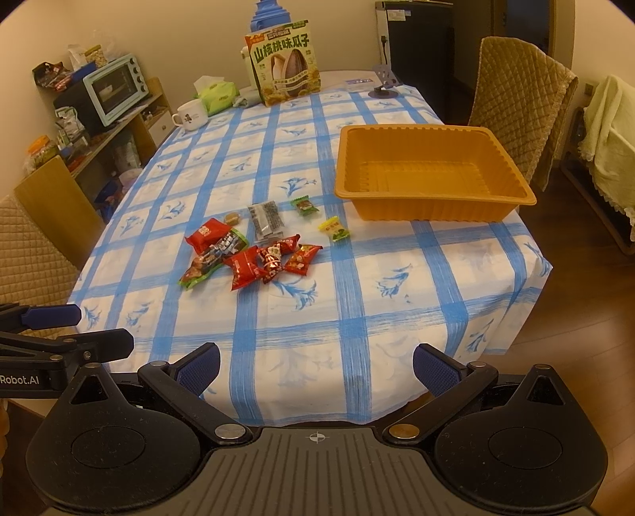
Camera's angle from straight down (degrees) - 42 deg
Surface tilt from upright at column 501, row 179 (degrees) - 15 deg
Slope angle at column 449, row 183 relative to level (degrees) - 0 deg
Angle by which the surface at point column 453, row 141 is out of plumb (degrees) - 14 deg
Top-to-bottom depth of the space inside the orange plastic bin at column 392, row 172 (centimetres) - 6.4 cm
